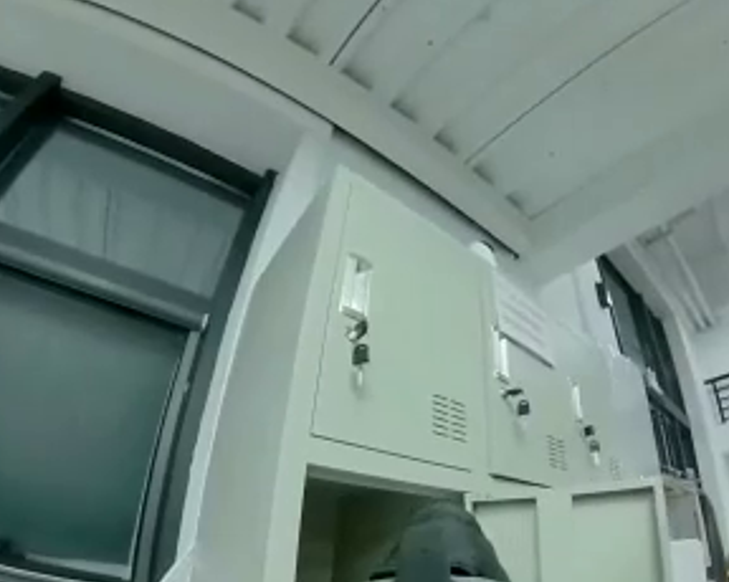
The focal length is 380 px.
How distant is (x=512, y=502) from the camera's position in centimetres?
42.1

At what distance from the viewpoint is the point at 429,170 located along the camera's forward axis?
5.407 feet

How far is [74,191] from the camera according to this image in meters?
1.25

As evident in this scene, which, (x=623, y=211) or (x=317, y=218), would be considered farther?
(x=623, y=211)

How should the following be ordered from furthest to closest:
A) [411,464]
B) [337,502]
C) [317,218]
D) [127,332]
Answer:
[127,332] > [337,502] > [317,218] > [411,464]

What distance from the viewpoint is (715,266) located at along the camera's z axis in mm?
4436

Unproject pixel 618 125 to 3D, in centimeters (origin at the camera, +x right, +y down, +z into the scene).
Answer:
(107.3, -78.9, 148.3)

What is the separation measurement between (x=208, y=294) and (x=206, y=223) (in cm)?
30.7

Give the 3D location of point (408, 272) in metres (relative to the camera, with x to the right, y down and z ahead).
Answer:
(0.069, -0.031, 0.609)

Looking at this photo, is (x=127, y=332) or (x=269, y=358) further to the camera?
(x=127, y=332)

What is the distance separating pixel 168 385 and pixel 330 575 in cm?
70.1

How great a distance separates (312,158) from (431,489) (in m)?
1.17

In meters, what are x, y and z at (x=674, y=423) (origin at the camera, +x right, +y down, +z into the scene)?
(3.792, 1.435, 3.582)

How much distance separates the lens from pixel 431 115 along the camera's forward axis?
1624 millimetres

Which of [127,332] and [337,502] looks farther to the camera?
[127,332]

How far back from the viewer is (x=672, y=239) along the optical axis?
4.19 meters

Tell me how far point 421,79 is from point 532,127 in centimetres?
51.7

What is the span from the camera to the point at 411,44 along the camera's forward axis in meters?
1.41

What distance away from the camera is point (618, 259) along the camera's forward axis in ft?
14.28

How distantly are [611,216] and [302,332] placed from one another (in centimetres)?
168.0

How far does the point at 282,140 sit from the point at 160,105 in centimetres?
46.4

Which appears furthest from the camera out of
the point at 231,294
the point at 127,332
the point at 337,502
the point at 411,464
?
the point at 231,294

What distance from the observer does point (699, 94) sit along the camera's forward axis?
125.9 centimetres
